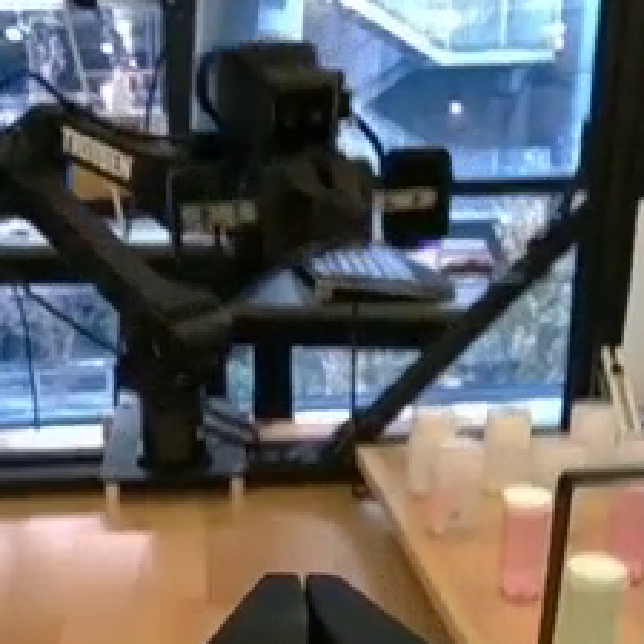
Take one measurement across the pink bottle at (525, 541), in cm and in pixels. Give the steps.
Real span: about 6.8 cm
Endpoints: (523, 602), (528, 485)
Span in pixels = sqrt((528 - 523)^2 + (602 - 485)^2) = 117 px
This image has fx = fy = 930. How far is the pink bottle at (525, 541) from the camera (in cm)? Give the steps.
Depth = focal length * real span / span in pixels = 930 * 6.8 / 117 = 54.1 cm
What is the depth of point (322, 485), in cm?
81.9
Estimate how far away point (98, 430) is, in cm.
94.6
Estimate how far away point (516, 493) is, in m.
0.516
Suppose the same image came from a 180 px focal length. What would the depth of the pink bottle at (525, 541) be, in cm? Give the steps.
Depth = focal length * real span / span in pixels = 180 * 6.8 / 117 = 10.5 cm
